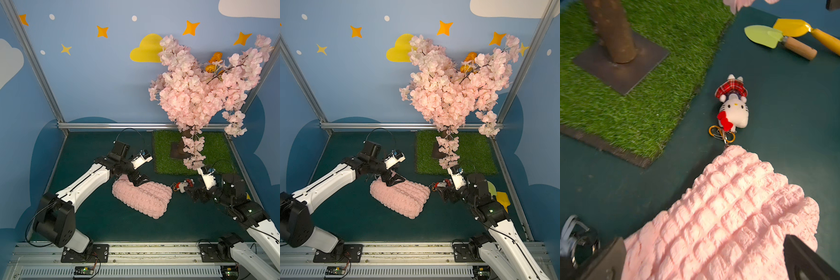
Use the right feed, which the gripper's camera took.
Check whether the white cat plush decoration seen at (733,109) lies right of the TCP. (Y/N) Y
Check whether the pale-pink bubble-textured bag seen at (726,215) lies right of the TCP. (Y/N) Y
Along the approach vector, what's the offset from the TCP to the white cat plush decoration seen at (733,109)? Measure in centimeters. 22.9 cm
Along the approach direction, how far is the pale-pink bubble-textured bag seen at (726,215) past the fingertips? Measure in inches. 3.3 in
